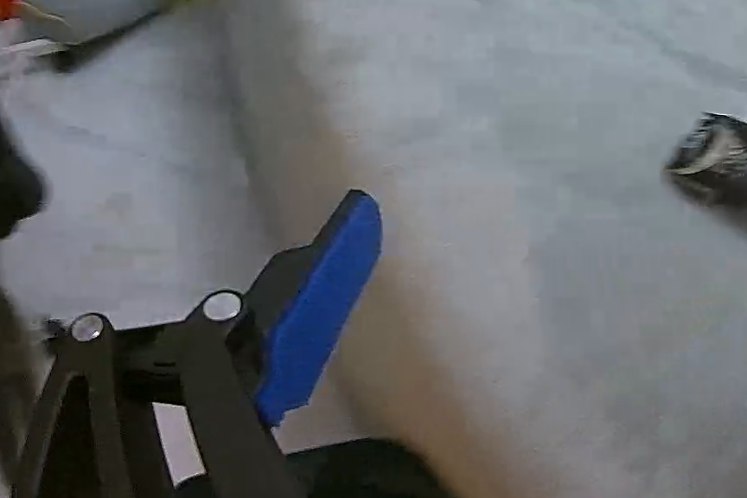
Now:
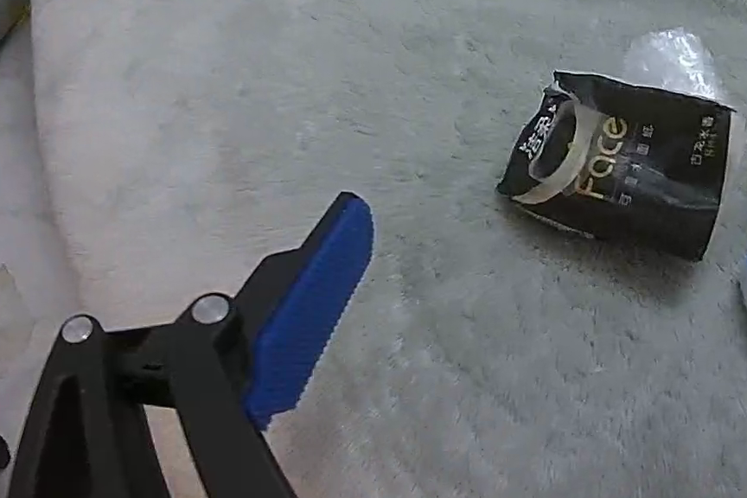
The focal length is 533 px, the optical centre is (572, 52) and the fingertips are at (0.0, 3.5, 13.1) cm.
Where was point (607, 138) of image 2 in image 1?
[732, 145]
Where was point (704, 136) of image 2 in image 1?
out of view
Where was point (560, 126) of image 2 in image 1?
[709, 136]
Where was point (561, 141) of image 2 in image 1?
[707, 144]
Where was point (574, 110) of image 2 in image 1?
[718, 129]
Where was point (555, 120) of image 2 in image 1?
[707, 133]
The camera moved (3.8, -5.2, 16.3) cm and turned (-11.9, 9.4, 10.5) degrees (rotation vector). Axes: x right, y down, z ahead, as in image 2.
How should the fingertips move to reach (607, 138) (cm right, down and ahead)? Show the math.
Same point in image 1: (732, 145)
Lens distortion: small
With the camera's turn undone = (732, 145) rotated by (11.9, -9.4, -10.5) degrees = (643, 11)
Shift in y = 11 − 138 = -127 px
Pixels from centre = 11 − 52 = -41 px
Depth = (focal length × move down − pixels from centre × move ahead) ÷ shift = (533 × (-5.2) − (-41) × 16.3) ÷ (-127) = (-2771.6 − (-668.3)) ÷ (-127) = -2103.3 ÷ (-127) = 16.6 cm
Right of the camera = (x − centre x) × depth ÷ focal length = (607 − 572) × 16.6 ÷ 533 = 1.1 cm
Down from the camera = (y − centre y) × depth ÷ focal length = (138 − 52) × 16.6 ÷ 533 = 2.7 cm
From the fingertips = (right, down, depth) − fingertips = (1.1, 2.7, 16.6) − (0.0, 3.5, 13.1) = (1.1, -0.8, 3.5) cm
Between the fingers? no
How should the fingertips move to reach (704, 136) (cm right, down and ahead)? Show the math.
Same point in image 1: out of view, so can't triangulate
Depth ≈ 16.6 cm
Right of the camera = (x − centre x) × depth ÷ focal length = (704 − 572) × 16.6 ÷ 533 = 4.1 cm
Down from the camera = (y − centre y) × depth ÷ focal length = (136 − 52) × 16.6 ÷ 533 = 2.6 cm
From the fingertips = (right, down, depth) − fingertips = (4.1, 2.6, 16.6) − (0.0, 3.5, 13.1) = (4.1, -0.9, 3.5) cm
Between the fingers? no
